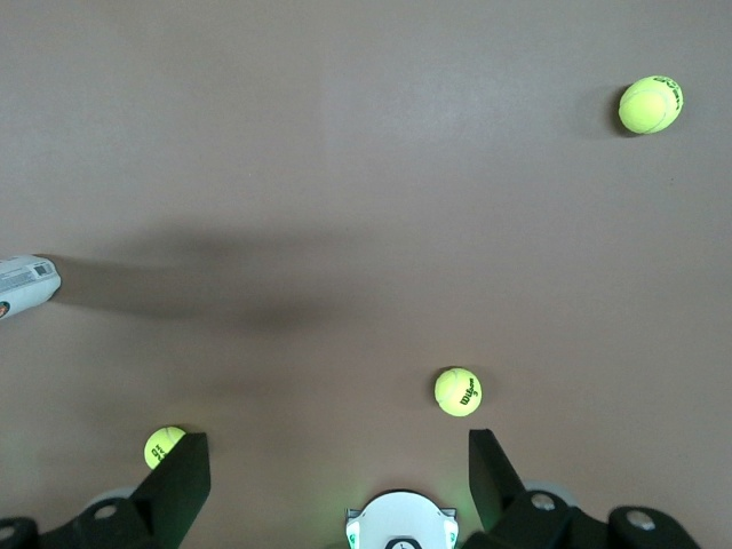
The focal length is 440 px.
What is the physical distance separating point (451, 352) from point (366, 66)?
423 mm

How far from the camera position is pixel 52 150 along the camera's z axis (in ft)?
2.011

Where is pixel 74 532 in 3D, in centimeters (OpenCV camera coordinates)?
(-6.8, 6.0, 10.2)

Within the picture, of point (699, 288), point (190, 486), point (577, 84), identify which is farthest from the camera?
point (699, 288)

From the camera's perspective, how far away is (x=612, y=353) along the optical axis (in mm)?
669

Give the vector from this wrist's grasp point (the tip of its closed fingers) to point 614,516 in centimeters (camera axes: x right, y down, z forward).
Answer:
(6.7, -0.5, -6.4)

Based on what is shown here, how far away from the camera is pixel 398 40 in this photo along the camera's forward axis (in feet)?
1.851

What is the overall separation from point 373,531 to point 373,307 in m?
0.357

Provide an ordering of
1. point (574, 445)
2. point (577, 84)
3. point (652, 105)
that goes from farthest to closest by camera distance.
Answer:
point (574, 445), point (577, 84), point (652, 105)

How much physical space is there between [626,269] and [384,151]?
38.6 cm

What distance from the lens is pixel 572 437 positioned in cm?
70.9

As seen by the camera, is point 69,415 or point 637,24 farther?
point 69,415

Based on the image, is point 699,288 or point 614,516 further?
point 699,288

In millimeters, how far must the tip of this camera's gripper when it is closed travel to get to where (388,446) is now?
602

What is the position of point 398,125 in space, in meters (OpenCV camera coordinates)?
(0.040, -0.202, 0.592)

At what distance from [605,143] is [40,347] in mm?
893

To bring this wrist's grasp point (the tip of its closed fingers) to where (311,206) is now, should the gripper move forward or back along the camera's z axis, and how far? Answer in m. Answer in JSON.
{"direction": "forward", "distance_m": 0.461}

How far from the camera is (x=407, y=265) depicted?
64.3 centimetres

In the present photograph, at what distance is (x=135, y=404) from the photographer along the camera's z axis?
0.716m

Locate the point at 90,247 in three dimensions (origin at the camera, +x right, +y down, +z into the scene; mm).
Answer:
(-411, -42, 649)

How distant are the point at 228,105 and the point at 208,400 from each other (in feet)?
1.481

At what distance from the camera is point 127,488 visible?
0.760 meters

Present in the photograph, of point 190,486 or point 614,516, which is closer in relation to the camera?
point 614,516

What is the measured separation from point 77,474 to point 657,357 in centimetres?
97.0

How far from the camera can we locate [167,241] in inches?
25.35

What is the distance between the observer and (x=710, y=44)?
0.554 metres

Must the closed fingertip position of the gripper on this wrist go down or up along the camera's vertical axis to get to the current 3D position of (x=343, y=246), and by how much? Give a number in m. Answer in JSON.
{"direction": "up", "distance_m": 0.103}
